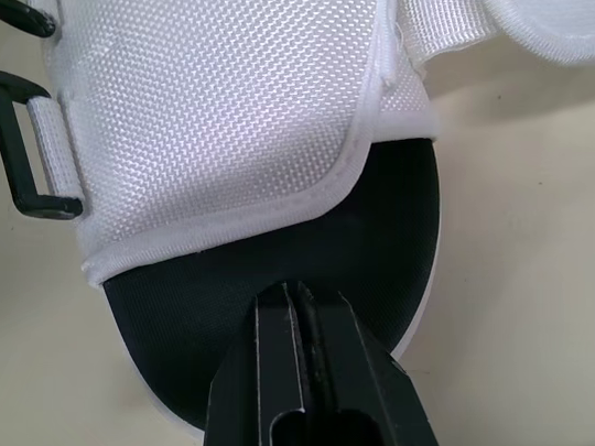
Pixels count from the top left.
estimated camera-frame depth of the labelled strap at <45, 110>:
10.0 cm.
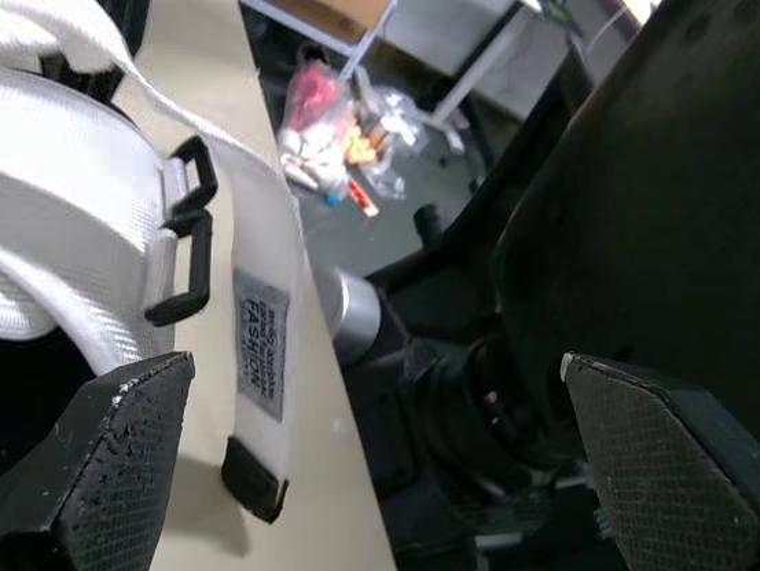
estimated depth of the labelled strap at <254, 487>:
15.9 cm.
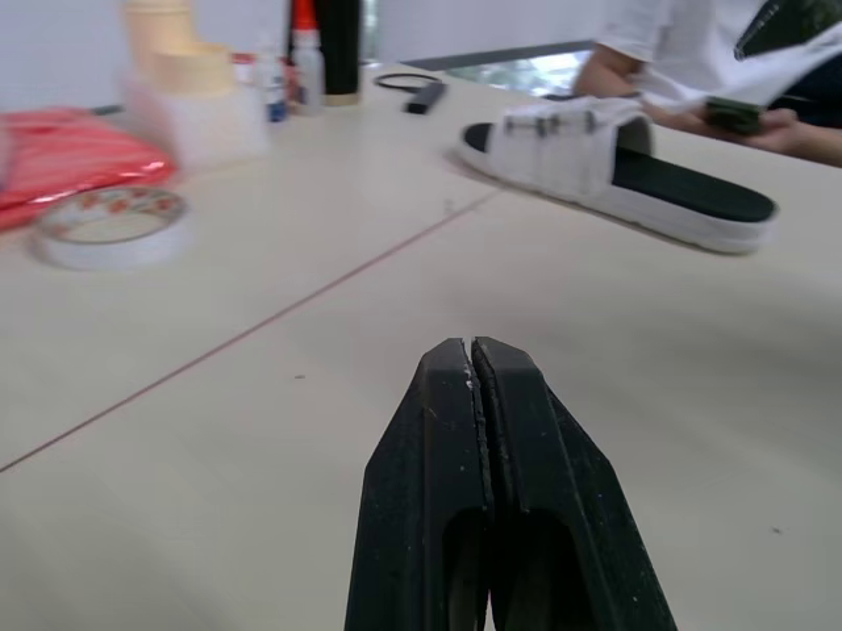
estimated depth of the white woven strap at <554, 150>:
37.9 cm.
